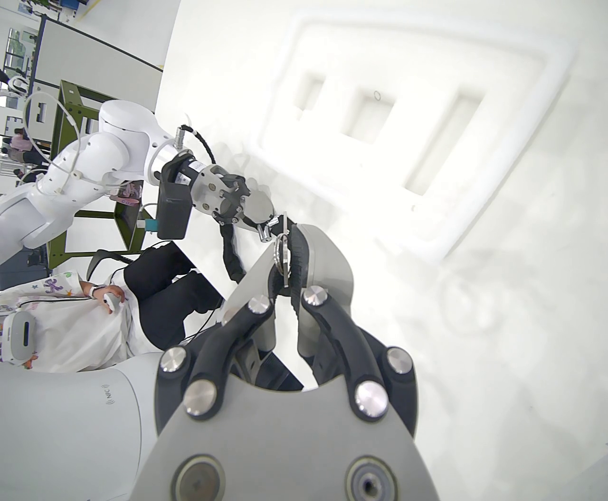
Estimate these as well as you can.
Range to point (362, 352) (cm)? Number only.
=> 6.8
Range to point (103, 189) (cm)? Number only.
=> 35.2
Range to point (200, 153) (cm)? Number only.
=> 50.5
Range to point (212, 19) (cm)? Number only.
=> 46.3
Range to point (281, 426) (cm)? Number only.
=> 5.4
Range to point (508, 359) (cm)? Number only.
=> 20.7
